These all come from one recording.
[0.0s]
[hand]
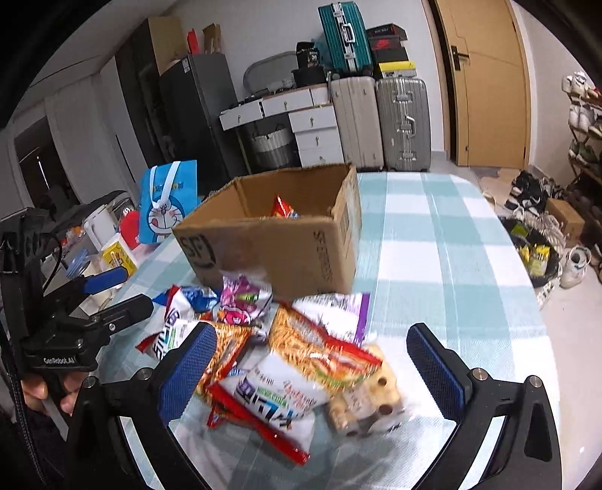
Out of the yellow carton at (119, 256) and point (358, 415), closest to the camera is point (358, 415).
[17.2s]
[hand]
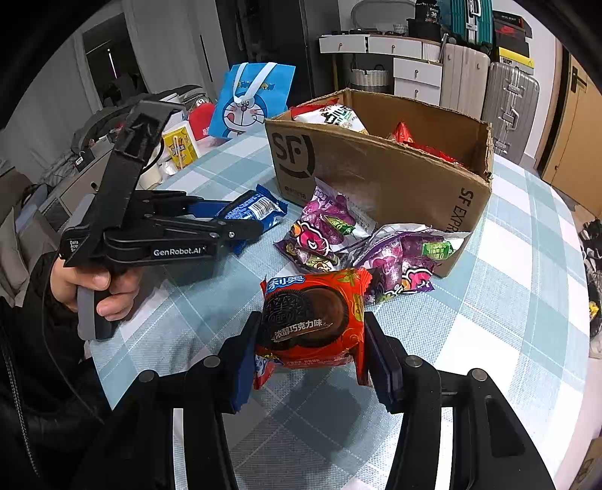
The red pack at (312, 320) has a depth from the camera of 0.100 m.
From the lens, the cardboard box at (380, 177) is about 0.175 m away.
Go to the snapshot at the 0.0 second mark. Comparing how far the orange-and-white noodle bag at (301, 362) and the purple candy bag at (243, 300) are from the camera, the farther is the purple candy bag.
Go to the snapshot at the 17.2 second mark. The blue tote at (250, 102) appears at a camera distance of 0.566 m.
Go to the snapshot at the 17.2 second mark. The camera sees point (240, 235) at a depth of 0.211 m.
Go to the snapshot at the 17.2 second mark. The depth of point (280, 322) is 0.102 m.
